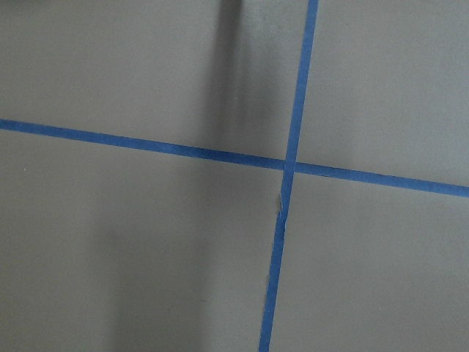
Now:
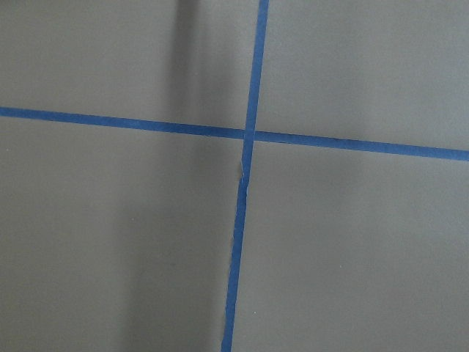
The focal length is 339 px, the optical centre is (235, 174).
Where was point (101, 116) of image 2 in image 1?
[131, 138]
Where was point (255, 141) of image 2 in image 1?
[295, 173]
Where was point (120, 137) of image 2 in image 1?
[151, 162]
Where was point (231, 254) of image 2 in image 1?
[266, 292]
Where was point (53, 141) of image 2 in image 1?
[77, 162]
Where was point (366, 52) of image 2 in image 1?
[413, 86]
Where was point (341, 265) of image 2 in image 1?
[379, 306]
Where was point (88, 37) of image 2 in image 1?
[119, 51]
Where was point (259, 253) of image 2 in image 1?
[295, 291]
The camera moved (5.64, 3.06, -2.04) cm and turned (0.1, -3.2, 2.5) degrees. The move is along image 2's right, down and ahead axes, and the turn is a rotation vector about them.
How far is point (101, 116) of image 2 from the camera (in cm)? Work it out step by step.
Same point in image 1: (131, 138)
Lens distortion: small
Corrected for the turn = (131, 138) rotated by (-0.1, 3.2, -2.5) degrees = (150, 143)
Parallax in x = 150 - 101 = 49 px
Pixels from centre = 150 - 235 = -85 px
Depth = (focal length * move right - pixels from centre * move ahead) / parallax = (339 * 5.64 - (-85) * (-2.04)) / 49 = (1911.96 - 173.4) / 49 = 1738.56 / 49 = 35.5 cm
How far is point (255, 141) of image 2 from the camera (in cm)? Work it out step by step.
Same point in image 1: (295, 173)
Lens distortion: small
Corrected for the turn = (295, 173) rotated by (-0.1, 3.2, -2.5) degrees = (315, 171)
Parallax in x = 315 - 255 = 60 px
Pixels from centre = 315 - 235 = 80 px
Depth = (focal length * move right - pixels from centre * move ahead) / parallax = (339 * 5.64 - 80 * (-2.04)) / 60 = (1911.96 - (-163.2)) / 60 = 2075.16 / 60 = 34.6 cm
